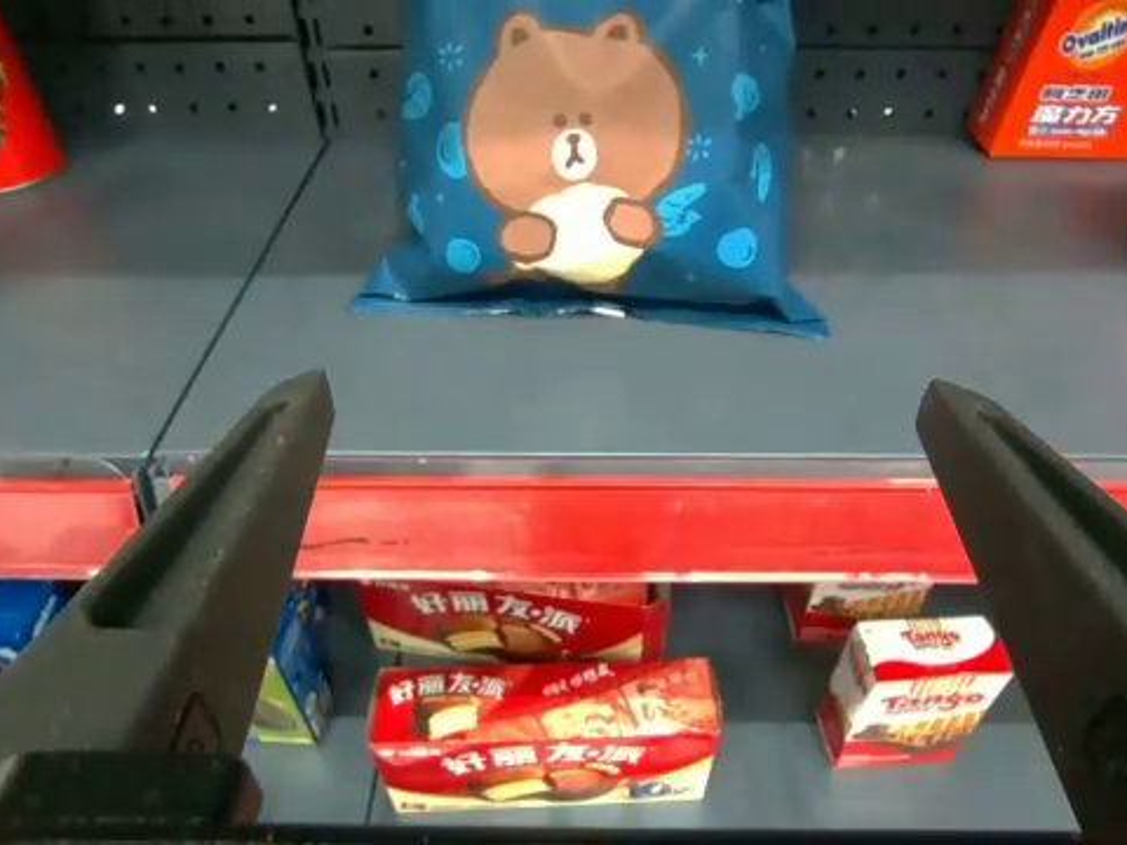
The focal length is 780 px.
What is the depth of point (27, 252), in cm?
38.0
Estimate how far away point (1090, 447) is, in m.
0.270
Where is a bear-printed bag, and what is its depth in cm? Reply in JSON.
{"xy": [597, 127], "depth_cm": 26.6}
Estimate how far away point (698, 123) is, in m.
0.267
